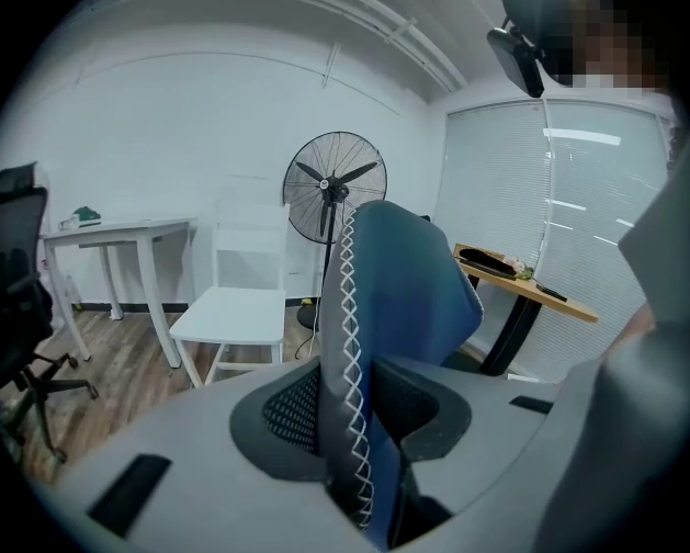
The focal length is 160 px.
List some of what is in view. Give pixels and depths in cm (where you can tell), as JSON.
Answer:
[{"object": "white chair", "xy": [239, 309], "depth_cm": 57.4}, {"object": "white table", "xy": [114, 233]}, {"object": "fan", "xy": [335, 184], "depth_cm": 99.1}]

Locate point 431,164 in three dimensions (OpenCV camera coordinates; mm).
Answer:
(982, -1277, 1531)

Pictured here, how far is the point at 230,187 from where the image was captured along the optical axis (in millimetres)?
941

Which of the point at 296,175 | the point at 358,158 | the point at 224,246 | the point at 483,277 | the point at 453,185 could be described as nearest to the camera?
the point at 483,277

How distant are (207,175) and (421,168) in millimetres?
2051

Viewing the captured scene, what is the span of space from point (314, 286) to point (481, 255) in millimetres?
1301

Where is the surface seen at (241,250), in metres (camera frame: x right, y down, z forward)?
(-0.486, -0.121, 0.701)

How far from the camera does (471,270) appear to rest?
0.53 meters

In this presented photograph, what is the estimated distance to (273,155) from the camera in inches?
39.26

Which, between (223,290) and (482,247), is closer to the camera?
(223,290)

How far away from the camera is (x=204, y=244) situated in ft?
3.18

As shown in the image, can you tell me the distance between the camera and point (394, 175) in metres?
1.50

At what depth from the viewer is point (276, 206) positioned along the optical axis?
0.70m

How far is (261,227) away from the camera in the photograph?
2.322ft

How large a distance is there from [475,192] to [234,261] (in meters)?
2.15

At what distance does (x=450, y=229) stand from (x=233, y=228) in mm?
1787

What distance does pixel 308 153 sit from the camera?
998mm

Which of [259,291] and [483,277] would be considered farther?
[259,291]
